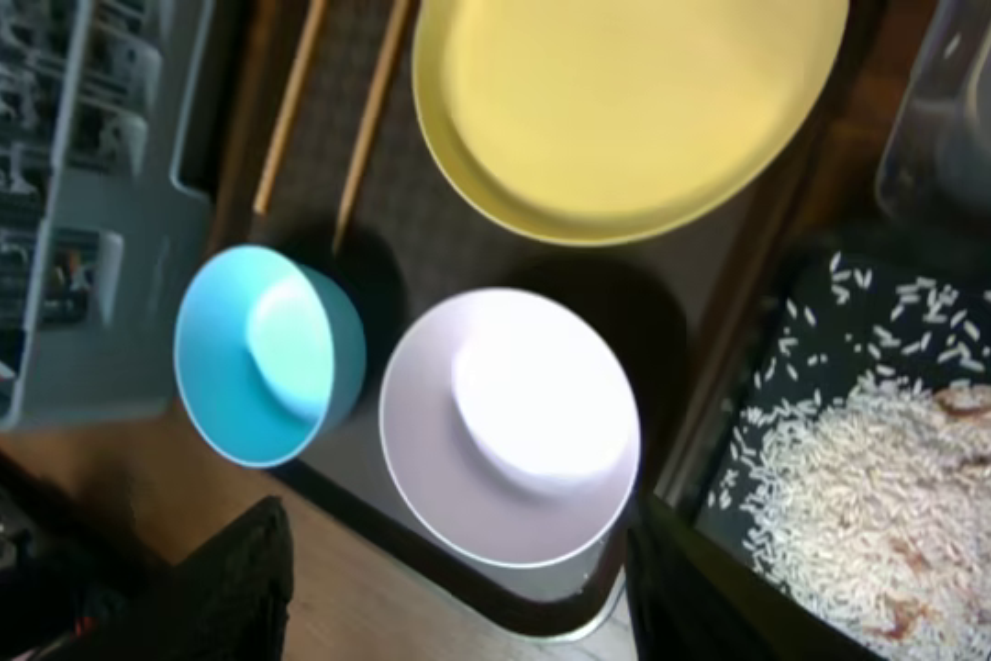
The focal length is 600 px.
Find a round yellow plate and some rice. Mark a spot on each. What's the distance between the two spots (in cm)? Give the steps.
Round yellow plate: pixel (612, 109), depth ≈ 27.5 cm
Rice: pixel (894, 498), depth ≈ 22.3 cm
Offset in the image plane ≈ 19.0 cm
Depth offset = 27.5 - 22.3 = 5.2 cm
Total distance = √(offset in the image plane² + depth offset²) = √(19.0² + 5.2²) = 19.7 cm
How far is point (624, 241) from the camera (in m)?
0.262
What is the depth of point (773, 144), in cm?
23.6
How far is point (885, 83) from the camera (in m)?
0.229
